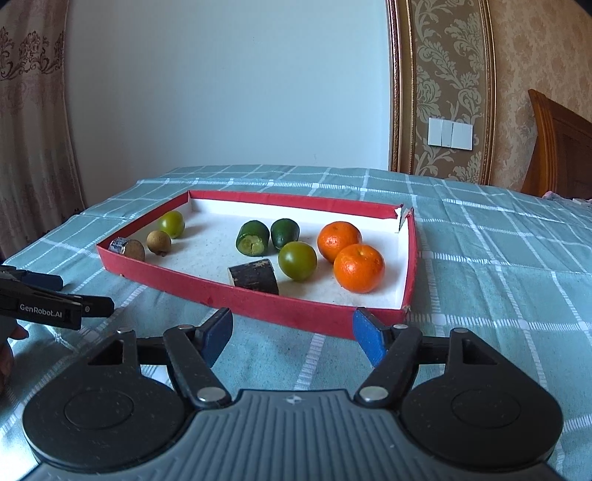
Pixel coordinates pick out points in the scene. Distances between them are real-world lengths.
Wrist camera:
1. Could you work out the distance between the spot at pixel (510, 317) and the spot at pixel (191, 243)?
35.3 cm
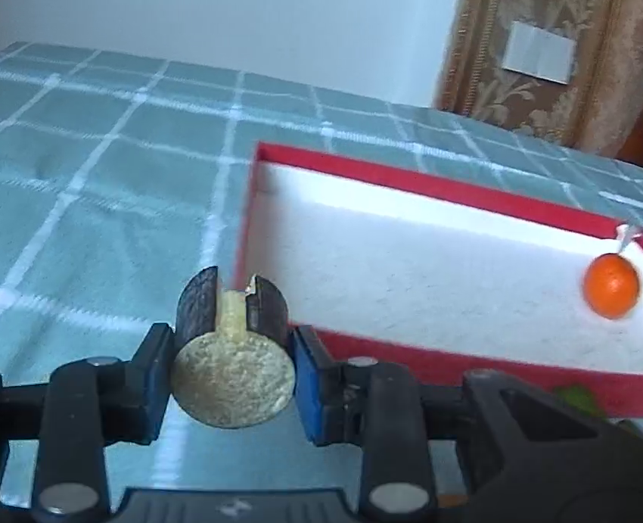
2. Could you work out the distance between the spot at pixel (388, 321) and the spot at pixel (566, 150)?
57.8 cm
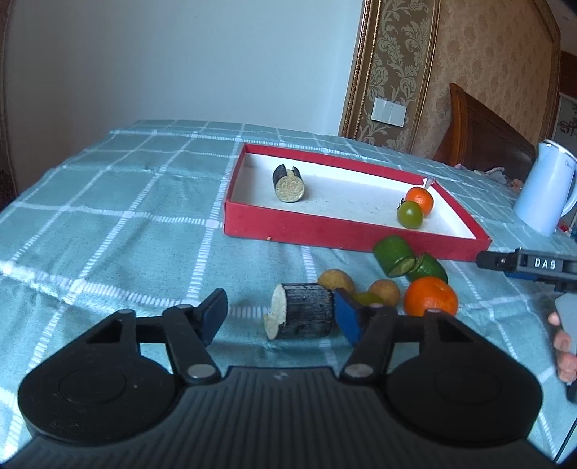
3. Could you work out the distance between the spot at pixel (335, 255) and the spot at pixel (61, 179)?
37.9 cm
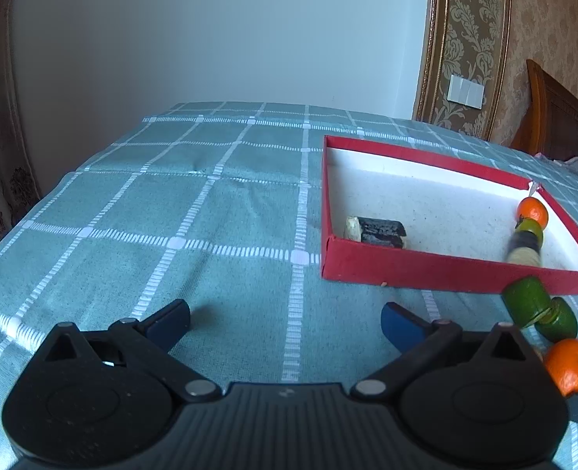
4. Could you work out the distance between the spot at pixel (445, 273) and the spot at pixel (397, 212)?
9.7 cm
